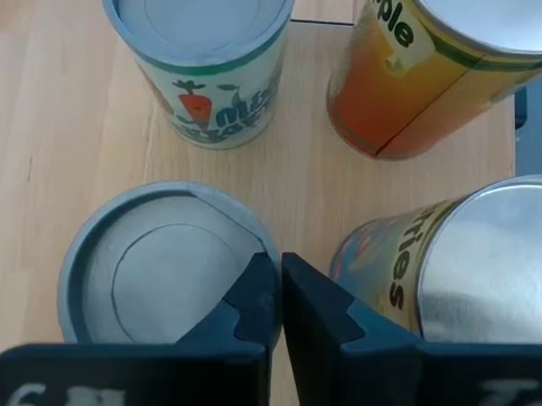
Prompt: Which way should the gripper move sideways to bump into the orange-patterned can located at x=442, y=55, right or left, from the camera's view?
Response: right

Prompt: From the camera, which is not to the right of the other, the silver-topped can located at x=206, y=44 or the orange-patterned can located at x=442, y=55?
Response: the silver-topped can

